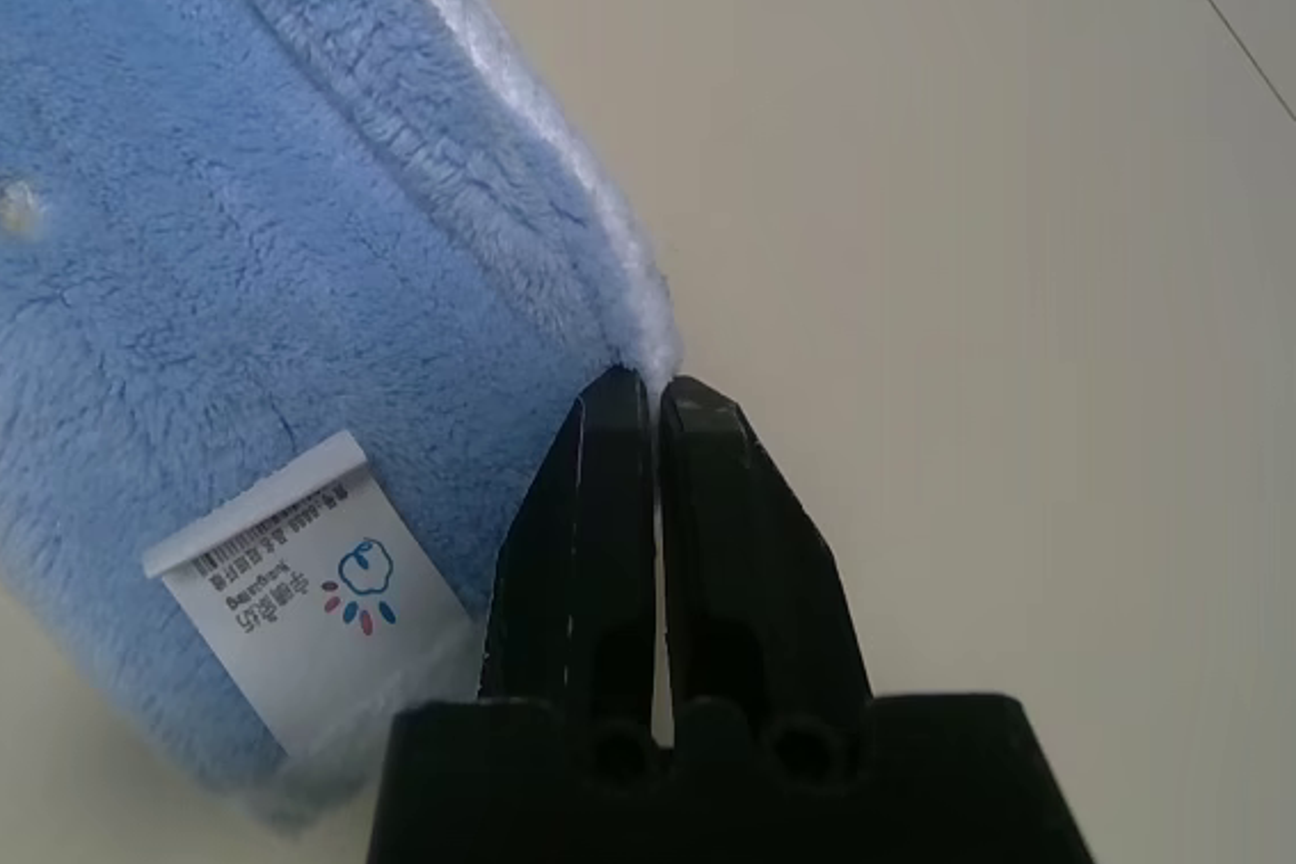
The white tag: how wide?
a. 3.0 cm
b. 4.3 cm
a
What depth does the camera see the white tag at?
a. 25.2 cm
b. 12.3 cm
b
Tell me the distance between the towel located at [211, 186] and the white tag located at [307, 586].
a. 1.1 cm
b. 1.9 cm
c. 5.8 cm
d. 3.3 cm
c
